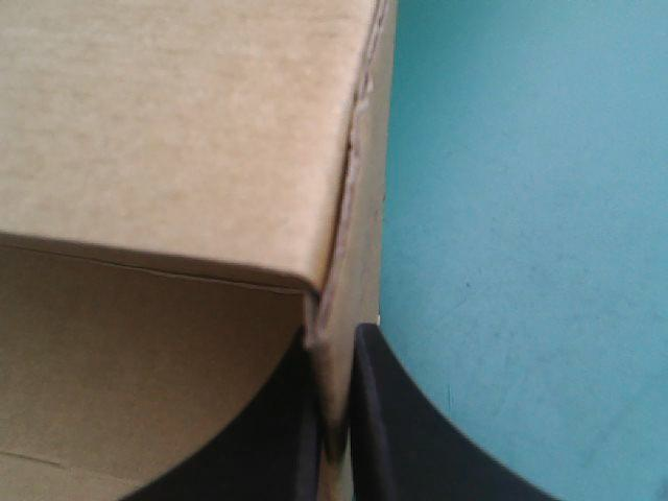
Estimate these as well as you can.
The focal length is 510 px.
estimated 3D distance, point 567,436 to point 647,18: 256 mm
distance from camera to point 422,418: 81 mm
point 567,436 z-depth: 241 mm
